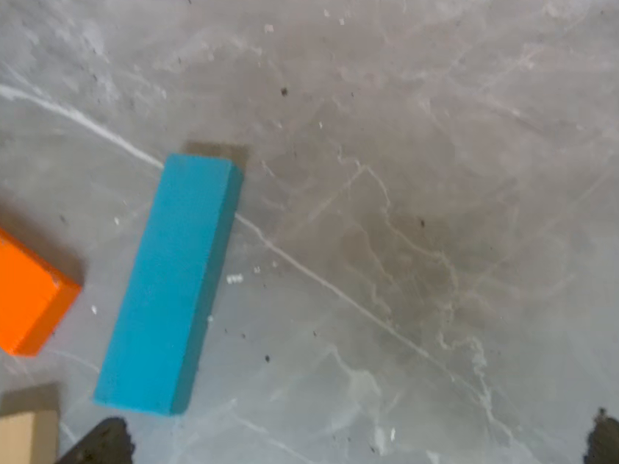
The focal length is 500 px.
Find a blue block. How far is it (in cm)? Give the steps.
Position in the image: (157, 339)
Opposite edges: (132, 273), (213, 295)
Size in pixels = √((213 − 132)² + (295 − 273)²) = 84 px
True size ≈ 3.2 cm
Distance = focal length × true size ÷ size in pixels = 500 × 3.2 ÷ 84 = 19.0 cm
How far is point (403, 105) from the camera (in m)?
0.222
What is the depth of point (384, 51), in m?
0.234
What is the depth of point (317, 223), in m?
0.205
